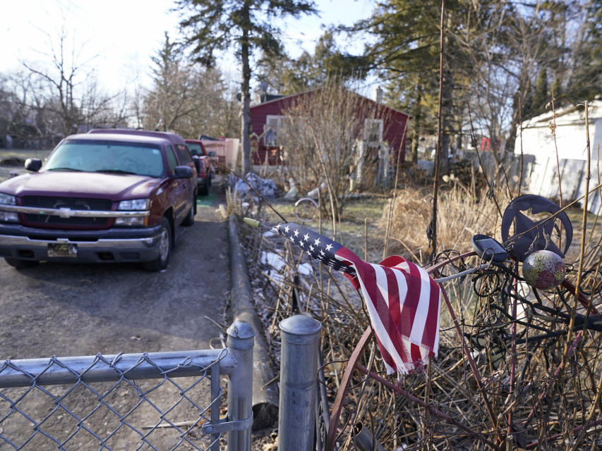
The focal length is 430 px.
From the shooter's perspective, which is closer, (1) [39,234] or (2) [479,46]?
(1) [39,234]

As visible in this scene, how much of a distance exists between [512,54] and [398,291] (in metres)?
14.6

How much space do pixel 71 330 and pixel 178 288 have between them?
1526 millimetres

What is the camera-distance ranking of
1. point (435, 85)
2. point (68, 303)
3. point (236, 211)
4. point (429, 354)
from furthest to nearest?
point (435, 85)
point (236, 211)
point (68, 303)
point (429, 354)

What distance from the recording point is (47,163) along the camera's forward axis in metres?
6.39

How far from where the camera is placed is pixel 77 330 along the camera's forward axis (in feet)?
14.0

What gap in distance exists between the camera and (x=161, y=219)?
5.90m

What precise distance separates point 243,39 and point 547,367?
18.5 m

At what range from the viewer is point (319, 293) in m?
3.45

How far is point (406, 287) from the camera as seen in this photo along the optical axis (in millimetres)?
1397

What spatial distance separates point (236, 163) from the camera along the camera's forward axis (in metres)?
22.3

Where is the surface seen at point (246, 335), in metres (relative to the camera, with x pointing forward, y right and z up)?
(1.34, -0.17, -0.34)

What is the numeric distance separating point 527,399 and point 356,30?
729 inches

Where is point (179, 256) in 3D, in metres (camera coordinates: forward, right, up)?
(7.05, -1.97, -0.51)

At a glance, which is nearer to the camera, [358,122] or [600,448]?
[600,448]

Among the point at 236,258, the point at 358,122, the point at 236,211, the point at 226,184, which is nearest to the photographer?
the point at 236,258

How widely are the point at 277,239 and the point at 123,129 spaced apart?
5.16 metres

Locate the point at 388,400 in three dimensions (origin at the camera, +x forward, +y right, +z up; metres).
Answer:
(2.49, 0.50, -1.01)

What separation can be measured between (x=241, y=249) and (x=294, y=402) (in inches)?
233

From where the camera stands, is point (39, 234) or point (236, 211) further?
point (236, 211)

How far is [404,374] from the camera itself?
54.0 inches

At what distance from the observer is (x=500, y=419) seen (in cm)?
173

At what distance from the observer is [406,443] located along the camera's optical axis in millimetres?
2522
